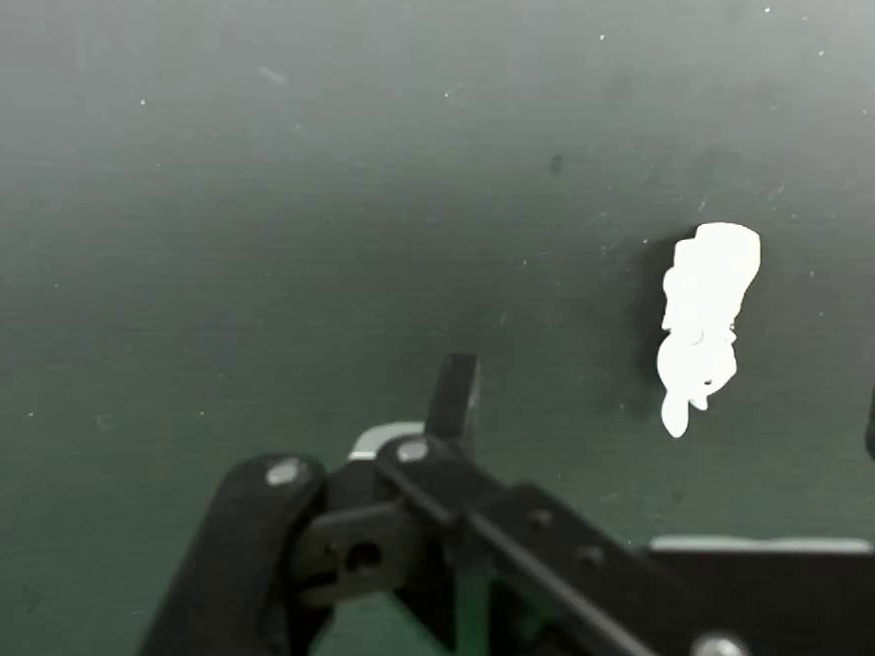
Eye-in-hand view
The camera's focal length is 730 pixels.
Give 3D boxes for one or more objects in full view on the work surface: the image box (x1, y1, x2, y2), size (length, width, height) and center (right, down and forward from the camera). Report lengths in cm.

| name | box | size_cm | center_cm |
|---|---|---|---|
| white figurine | [658, 223, 761, 438] | [9.6, 3.7, 2.6] | [11.4, -0.1, 31.4] |

